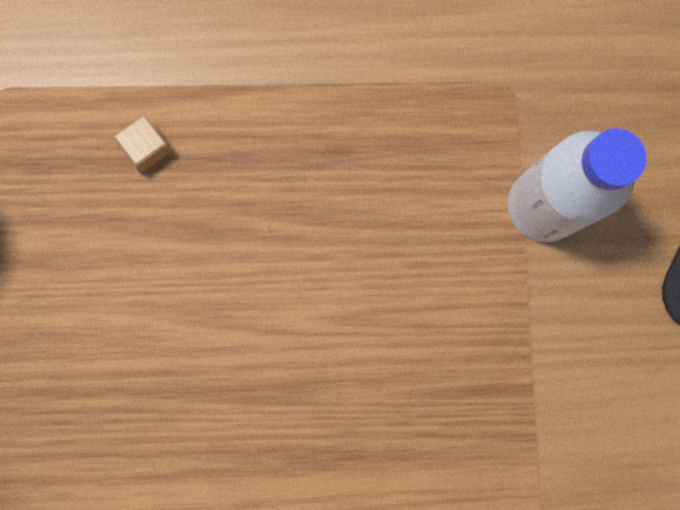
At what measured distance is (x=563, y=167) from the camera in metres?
0.522

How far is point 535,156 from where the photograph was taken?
634 mm

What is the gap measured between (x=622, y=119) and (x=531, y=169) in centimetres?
10.2

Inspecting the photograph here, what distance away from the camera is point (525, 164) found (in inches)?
24.90

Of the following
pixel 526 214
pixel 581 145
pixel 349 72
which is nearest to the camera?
pixel 581 145

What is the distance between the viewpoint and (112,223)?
1.994 feet

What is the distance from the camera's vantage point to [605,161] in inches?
19.41

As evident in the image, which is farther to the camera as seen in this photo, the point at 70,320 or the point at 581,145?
the point at 70,320

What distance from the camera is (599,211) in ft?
1.726

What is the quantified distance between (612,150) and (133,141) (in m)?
0.285

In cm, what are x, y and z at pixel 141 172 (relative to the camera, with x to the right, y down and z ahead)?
(-12.6, -5.2, 61.1)

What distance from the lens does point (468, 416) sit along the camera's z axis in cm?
60.7

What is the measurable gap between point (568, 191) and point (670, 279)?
5.51 inches

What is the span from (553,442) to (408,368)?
0.104 meters

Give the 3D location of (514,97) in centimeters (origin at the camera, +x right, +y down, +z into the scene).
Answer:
(11.6, -10.4, 63.6)

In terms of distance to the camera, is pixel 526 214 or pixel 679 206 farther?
pixel 679 206

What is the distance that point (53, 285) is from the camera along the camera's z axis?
0.600m

